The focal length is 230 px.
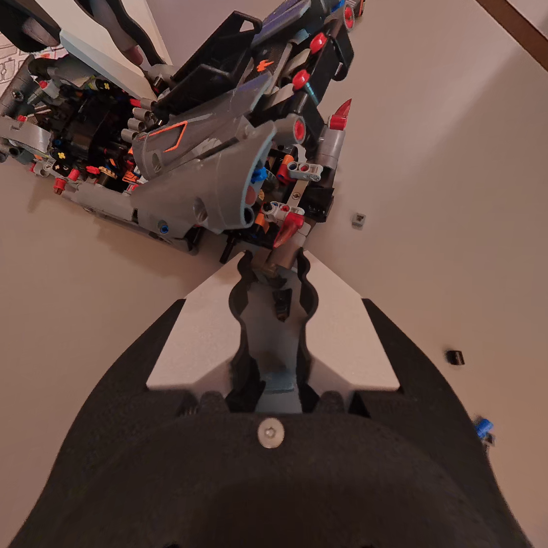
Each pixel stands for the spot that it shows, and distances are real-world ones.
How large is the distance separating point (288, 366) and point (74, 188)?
0.701ft

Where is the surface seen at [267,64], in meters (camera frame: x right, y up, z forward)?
(-0.003, 0.084, 0.092)

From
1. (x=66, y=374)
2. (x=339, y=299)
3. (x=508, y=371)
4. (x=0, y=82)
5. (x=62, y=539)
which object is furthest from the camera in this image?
(x=0, y=82)

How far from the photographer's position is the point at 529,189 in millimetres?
166

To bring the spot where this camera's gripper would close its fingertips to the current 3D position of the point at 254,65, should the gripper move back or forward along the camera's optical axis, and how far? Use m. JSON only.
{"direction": "back", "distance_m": 0.057}

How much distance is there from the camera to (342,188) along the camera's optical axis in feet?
0.597

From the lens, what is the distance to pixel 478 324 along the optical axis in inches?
5.98

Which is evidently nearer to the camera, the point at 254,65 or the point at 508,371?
the point at 254,65

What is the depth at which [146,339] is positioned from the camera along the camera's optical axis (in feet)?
0.247

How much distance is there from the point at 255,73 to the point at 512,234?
19.5 cm

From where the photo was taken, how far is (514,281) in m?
0.155

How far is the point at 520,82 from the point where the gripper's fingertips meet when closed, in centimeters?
24.3

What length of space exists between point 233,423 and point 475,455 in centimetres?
5.3

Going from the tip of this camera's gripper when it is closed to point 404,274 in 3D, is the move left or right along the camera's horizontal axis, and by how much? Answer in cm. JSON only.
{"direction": "right", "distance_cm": 9.2}

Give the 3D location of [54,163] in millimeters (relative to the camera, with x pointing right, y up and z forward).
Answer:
(-166, 84, 174)

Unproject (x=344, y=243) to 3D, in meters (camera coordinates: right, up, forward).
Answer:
(0.053, 0.023, 0.173)

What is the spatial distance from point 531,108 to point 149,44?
0.293 meters

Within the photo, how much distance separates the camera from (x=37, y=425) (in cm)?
16.8

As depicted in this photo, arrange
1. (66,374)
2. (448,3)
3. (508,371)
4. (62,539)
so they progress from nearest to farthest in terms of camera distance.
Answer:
(62,539) → (508,371) → (66,374) → (448,3)

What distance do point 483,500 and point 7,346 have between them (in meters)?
0.289

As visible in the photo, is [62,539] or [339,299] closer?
[62,539]

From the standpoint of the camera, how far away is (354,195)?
180mm

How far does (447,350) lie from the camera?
0.150 m

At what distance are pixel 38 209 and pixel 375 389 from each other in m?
0.294

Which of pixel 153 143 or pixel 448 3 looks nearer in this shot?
pixel 153 143

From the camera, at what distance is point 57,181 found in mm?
182

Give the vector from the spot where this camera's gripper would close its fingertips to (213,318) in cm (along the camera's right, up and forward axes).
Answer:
(-2.3, -3.1, -6.9)
